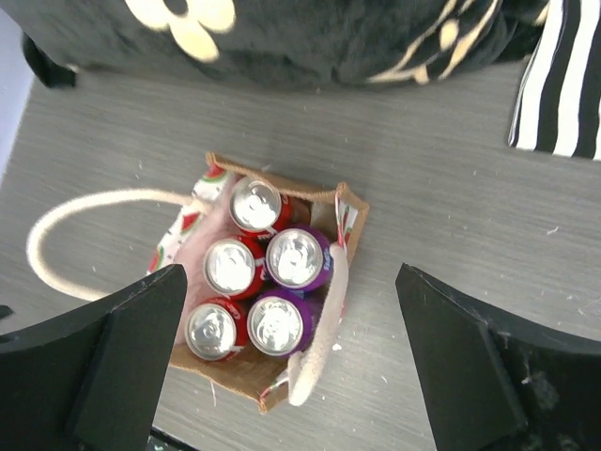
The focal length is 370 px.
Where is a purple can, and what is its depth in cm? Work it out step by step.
Location: (297, 257)
Endpoints: (299, 225), (299, 289)
Span in pixels = 289 - 225 = 64 px
True span: about 6.0 cm
Distance = focal length * true span / span in pixels = 370 * 6.0 / 64 = 34.7 cm
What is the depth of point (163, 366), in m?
0.127
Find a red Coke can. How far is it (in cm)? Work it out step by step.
Location: (216, 334)
Endpoints: (215, 298), (217, 360)
Span in pixels = sqrt((217 - 215)^2 + (360 - 298)^2) = 62 px
True span: about 5.9 cm
Distance = focal length * true span / span in pixels = 370 * 5.9 / 62 = 35.2 cm
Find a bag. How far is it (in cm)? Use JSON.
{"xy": [266, 380], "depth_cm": 34.6}
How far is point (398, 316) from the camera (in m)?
0.429
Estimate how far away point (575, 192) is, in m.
0.394
